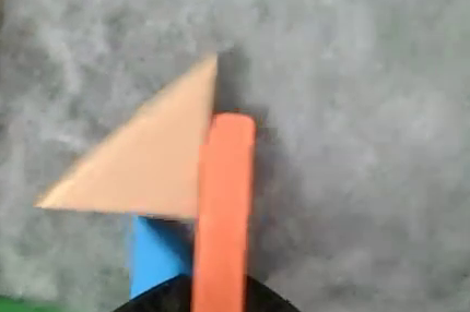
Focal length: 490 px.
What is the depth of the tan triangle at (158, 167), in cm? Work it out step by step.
Actual span ≈ 2.4 cm
Edge pixels: (122, 126), (196, 211)
Span in pixels = √((196 - 122)² + (211 - 126)²) = 113 px
Distance = focal length · actual span / span in pixels = 490 · 2.4 / 113 = 10.4 cm
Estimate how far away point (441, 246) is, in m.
0.115
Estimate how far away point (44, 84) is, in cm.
10.4
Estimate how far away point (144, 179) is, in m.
0.102
